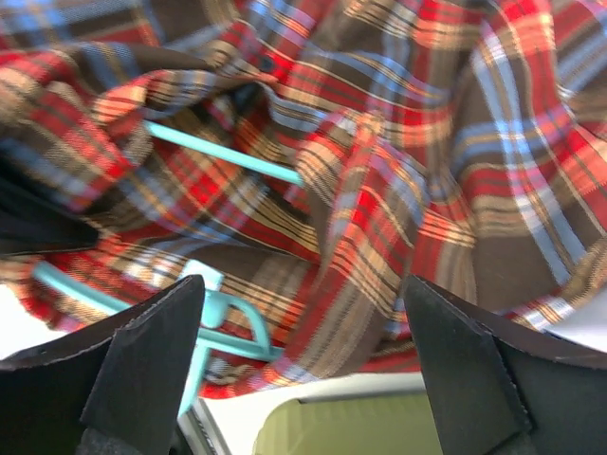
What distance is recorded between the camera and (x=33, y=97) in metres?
0.174

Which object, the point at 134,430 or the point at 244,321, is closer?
the point at 134,430

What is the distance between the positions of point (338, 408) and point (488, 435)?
1.221 ft

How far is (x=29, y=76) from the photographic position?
0.172 meters

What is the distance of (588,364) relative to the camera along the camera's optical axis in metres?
0.054

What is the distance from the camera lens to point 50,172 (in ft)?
0.608

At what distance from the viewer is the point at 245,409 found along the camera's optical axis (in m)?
0.461

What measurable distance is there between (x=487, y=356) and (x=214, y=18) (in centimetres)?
32.1

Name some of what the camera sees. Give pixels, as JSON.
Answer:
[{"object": "plaid shirt", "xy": [398, 180]}, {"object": "hanger bar", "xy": [222, 156]}]

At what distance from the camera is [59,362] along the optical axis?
64 mm

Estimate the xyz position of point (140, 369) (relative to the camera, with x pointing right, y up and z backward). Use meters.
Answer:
(-0.042, -0.035, -0.093)

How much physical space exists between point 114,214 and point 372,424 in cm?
32.5

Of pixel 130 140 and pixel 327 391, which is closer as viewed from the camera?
pixel 130 140

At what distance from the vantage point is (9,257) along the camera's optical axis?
163mm

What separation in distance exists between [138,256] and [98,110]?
0.258 feet

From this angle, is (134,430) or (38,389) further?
(134,430)

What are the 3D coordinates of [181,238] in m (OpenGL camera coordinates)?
(-0.078, -0.004, -0.229)

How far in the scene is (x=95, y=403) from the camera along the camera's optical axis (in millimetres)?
74
